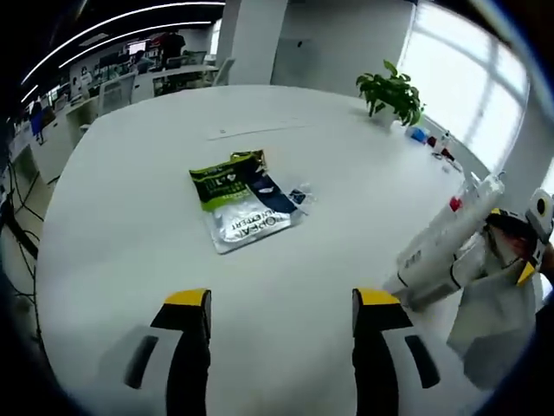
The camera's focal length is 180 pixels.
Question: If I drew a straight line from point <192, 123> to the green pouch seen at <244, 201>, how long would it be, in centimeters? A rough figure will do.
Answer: Looks like 33 centimeters.

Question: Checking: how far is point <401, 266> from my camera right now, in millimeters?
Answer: It's about 176 millimeters away.

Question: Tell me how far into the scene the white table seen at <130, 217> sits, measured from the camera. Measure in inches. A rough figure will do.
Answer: 8 inches from the camera.

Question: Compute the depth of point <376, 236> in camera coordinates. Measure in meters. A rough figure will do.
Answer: Looks like 0.26 meters.

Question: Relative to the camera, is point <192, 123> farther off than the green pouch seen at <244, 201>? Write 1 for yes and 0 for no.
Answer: 1

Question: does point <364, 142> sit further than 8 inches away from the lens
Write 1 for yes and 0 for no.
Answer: 1

